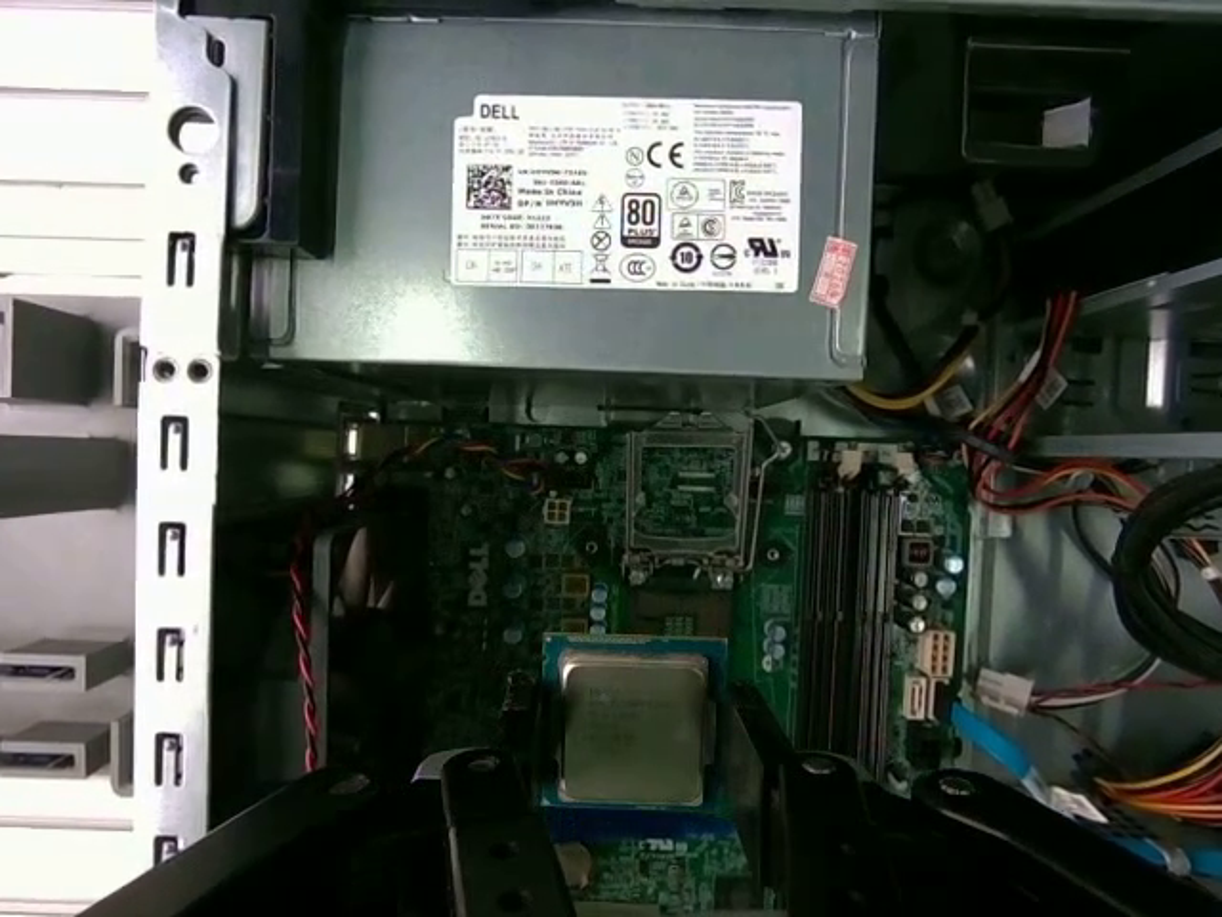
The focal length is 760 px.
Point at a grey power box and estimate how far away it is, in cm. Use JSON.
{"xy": [631, 191], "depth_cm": 16.8}
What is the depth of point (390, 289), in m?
0.169
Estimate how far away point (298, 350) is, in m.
0.170
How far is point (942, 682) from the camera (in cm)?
30.5
